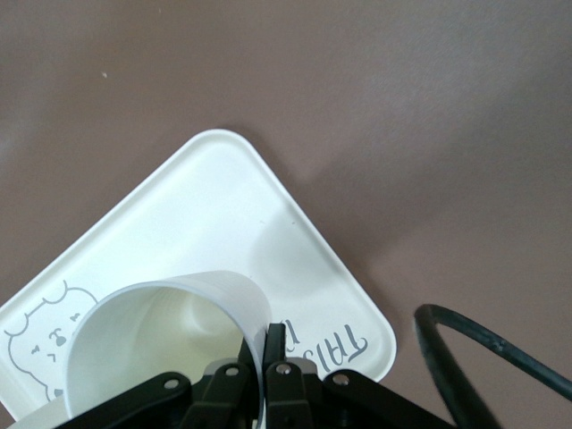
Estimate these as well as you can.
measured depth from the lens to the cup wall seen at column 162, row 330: 185 mm.
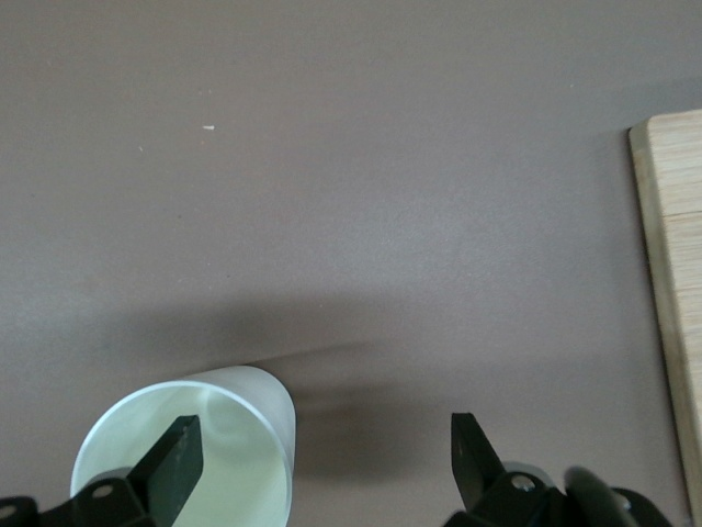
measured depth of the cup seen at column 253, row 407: 147 mm.
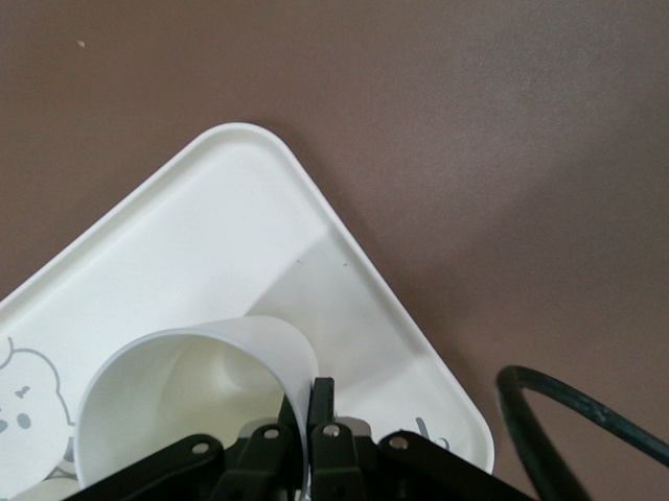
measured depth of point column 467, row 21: 190 mm.
